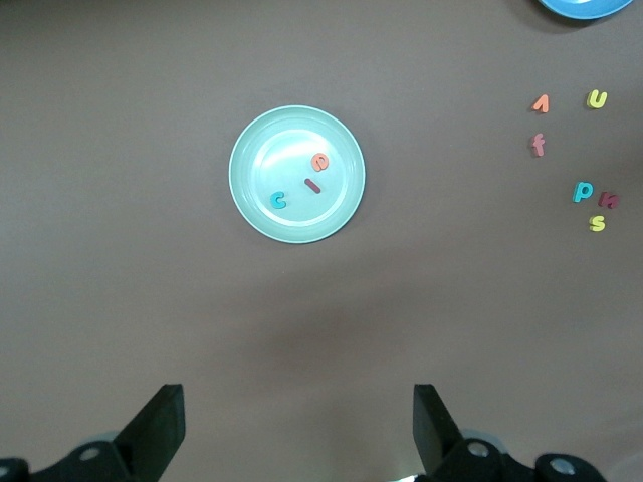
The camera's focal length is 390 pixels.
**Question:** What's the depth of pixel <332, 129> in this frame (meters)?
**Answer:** Around 0.57 m.

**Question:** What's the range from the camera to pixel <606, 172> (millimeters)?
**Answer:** Depth: 600 mm.

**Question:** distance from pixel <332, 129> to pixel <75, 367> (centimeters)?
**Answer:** approx 56 cm

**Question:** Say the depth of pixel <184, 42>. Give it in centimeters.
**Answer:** About 56 cm from the camera.

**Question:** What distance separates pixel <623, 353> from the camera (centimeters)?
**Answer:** I'd say 65 cm.

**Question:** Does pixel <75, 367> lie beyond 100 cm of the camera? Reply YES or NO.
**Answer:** NO

